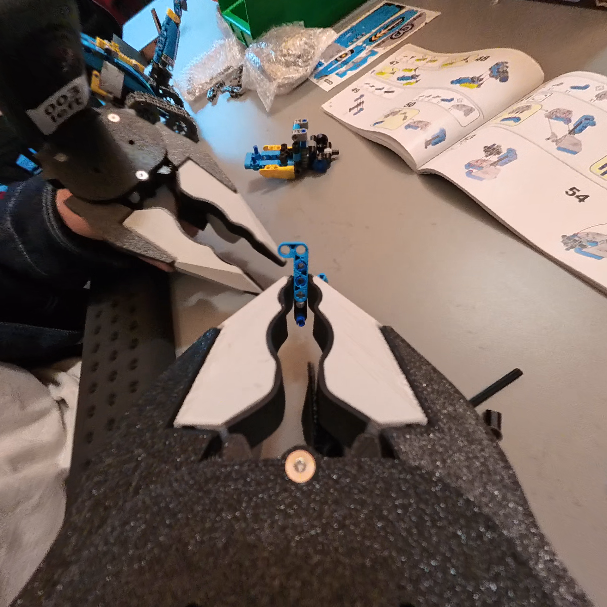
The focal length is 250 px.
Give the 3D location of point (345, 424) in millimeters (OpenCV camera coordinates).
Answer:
(11, 33, 69)

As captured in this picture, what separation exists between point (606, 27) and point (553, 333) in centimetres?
30.0

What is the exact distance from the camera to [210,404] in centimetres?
6.8

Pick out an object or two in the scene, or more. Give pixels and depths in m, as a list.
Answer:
- small blue-and-black assembly (297, 276): 0.132 m

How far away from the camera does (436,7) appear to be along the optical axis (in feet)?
1.100

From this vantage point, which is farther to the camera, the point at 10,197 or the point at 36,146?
the point at 10,197

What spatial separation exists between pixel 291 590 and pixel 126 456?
4.3cm

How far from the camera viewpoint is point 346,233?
0.230 meters

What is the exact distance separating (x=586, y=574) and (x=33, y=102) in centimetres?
33.3

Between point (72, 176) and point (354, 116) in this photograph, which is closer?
point (72, 176)

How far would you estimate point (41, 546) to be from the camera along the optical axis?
22.3 centimetres

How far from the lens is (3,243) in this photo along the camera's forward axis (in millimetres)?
238

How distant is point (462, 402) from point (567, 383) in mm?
119

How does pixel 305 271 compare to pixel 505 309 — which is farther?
pixel 505 309

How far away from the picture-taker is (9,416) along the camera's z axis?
259 millimetres

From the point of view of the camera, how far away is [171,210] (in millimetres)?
202

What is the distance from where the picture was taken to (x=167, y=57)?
37.5cm

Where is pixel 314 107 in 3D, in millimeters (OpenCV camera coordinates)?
(15, -260, 338)
